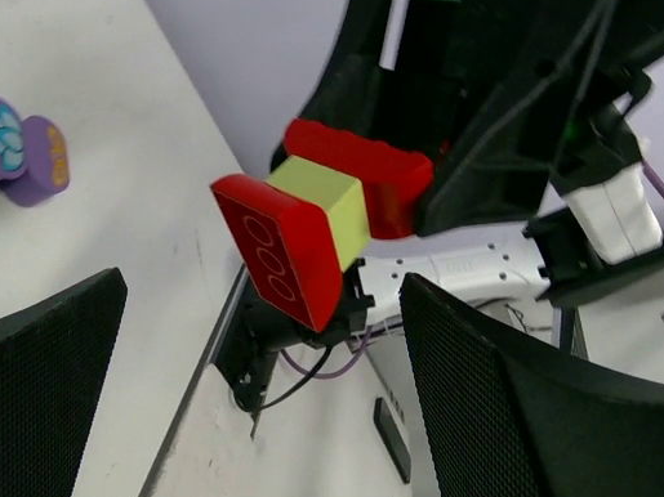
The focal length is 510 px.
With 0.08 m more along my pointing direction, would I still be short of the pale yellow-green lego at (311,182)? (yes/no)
No.

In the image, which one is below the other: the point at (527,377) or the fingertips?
The point at (527,377).

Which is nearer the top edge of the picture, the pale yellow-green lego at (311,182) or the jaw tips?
The pale yellow-green lego at (311,182).

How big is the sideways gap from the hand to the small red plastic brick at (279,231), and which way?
0.006 m to the right.

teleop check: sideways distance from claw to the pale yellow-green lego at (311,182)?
0.017 m to the right.

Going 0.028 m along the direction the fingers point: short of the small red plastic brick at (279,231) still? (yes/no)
No.

